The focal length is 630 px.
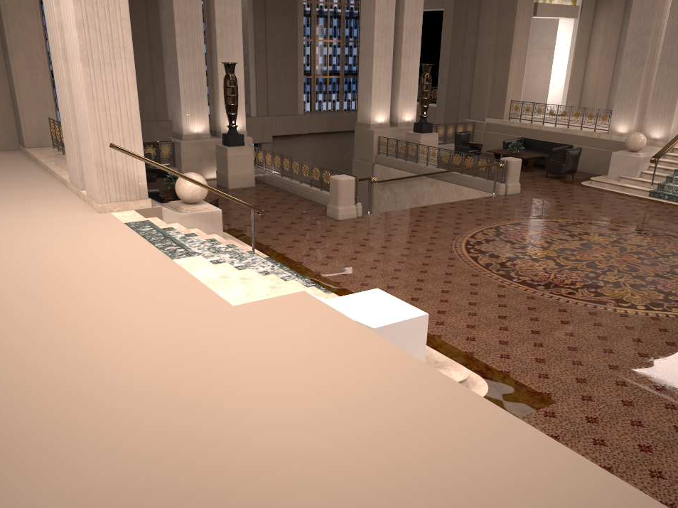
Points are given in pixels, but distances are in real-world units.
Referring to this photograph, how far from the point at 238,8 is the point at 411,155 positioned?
6089 mm

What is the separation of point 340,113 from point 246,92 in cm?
407

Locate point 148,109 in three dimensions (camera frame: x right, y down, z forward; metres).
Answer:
(-6.46, -4.89, 21.91)

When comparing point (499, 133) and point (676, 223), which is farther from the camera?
point (499, 133)

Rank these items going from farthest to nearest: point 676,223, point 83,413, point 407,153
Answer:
point 407,153, point 676,223, point 83,413

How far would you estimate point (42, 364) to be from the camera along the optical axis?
15.0 feet

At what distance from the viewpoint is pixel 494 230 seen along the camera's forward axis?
39.9 feet

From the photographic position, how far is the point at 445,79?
2310 cm

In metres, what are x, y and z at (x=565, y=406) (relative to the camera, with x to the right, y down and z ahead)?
(2.21, 1.48, 6.00)

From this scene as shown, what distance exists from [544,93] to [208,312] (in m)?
23.8

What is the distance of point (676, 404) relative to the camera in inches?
239

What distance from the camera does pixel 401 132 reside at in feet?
63.6

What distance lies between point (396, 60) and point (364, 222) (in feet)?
27.8

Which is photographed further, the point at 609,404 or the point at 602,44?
the point at 602,44

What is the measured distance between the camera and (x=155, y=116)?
872 inches

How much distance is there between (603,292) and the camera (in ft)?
29.7

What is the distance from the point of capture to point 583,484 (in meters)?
3.36

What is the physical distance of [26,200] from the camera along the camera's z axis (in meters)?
9.49

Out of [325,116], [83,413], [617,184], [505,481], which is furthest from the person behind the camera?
[325,116]

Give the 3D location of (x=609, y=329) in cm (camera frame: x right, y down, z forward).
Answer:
(338, 94, 778)

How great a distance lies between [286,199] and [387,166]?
17.0 ft

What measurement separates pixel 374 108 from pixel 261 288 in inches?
524

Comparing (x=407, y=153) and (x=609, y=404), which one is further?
(x=407, y=153)
